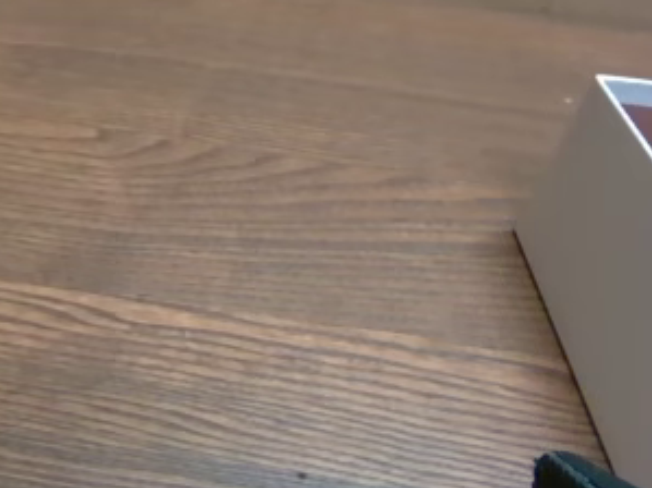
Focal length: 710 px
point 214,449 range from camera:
26 centimetres
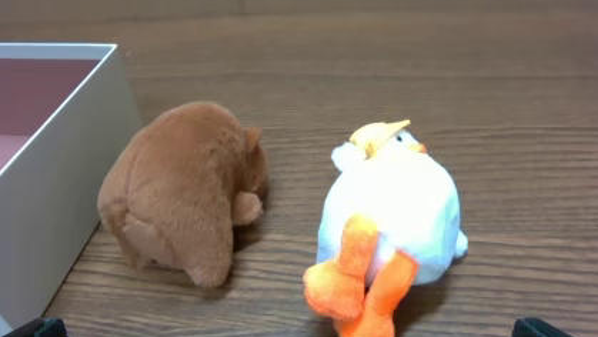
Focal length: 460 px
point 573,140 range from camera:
38 centimetres
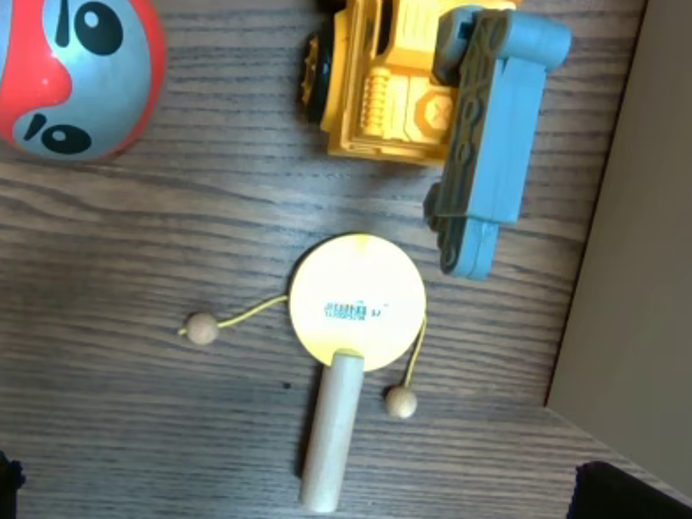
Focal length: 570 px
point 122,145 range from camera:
17 centimetres
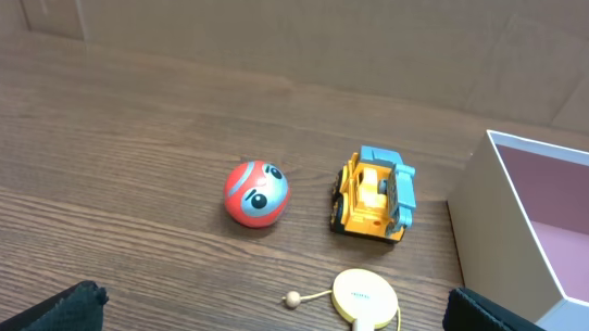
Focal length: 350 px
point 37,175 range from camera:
33 centimetres
